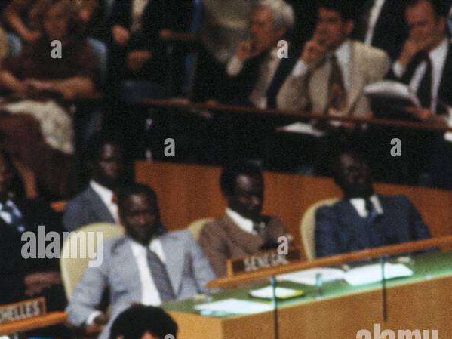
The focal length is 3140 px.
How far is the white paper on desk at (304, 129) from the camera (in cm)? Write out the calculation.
Edges: (279, 127), (325, 134)
True size ≈ 27.4 cm
Apparent size = √((325 − 279)² + (134 − 127)²) = 47 px
Distance from the camera = focal length × true size / apparent size = 3140 × 27.4 / 47 = 1830.6 cm
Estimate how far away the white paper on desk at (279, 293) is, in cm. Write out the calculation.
Edges: (249, 292), (303, 294)
True size ≈ 23.6 cm
Apparent size = √((303 − 249)² + (294 − 292)²) = 54 px
Distance from the camera = focal length × true size / apparent size = 3140 × 23.6 / 54 = 1372.3 cm
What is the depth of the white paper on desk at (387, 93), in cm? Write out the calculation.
Edges: (365, 89), (416, 99)
True size ≈ 28.7 cm
Apparent size = √((416 − 365)² + (99 − 89)²) = 52 px
Distance from the camera = focal length × true size / apparent size = 3140 × 28.7 / 52 = 1733.0 cm
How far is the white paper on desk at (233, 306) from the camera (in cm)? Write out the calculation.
Edges: (196, 309), (272, 305)
True size ≈ 32.5 cm
Apparent size = √((272 − 196)² + (309 − 305)²) = 76 px
Distance from the camera = focal length × true size / apparent size = 3140 × 32.5 / 76 = 1342.8 cm
